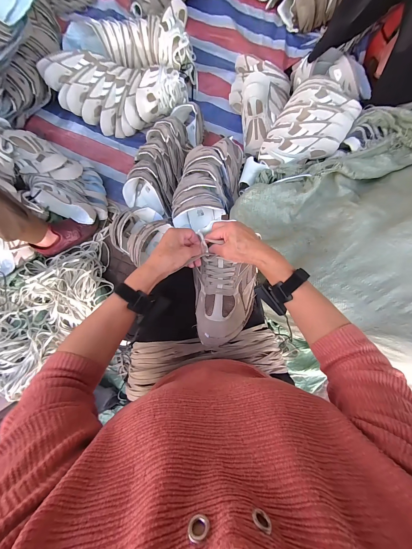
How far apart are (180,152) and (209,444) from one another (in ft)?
2.720

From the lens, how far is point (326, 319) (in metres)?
0.344

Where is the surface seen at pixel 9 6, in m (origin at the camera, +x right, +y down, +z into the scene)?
(-0.568, -0.778, 0.653)

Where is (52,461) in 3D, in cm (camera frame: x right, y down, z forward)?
(-13.4, 16.3, 19.7)

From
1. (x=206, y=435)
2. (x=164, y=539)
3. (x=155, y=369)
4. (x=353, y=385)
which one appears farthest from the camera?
(x=155, y=369)

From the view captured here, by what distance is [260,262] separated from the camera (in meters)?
0.378

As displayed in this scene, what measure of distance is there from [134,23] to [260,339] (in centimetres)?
110.0

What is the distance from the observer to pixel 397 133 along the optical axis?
0.671 m

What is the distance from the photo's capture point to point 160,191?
0.765 m

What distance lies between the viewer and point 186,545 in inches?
5.38

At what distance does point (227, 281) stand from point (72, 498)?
356 mm

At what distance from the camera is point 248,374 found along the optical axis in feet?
1.208

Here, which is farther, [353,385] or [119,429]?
[353,385]

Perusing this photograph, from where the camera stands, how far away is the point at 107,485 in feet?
0.577

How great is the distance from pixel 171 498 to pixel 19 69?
3.898 feet

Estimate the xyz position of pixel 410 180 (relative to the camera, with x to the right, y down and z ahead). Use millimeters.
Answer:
(564, -261, 623)

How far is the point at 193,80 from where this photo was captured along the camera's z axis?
0.885 meters

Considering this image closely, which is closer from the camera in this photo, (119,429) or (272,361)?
(119,429)

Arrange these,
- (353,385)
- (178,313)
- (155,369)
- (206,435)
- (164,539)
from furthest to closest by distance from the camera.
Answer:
(178,313)
(155,369)
(353,385)
(206,435)
(164,539)

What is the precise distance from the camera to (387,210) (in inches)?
22.52

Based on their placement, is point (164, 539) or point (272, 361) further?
point (272, 361)

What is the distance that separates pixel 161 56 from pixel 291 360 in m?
1.163

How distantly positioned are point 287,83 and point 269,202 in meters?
0.472
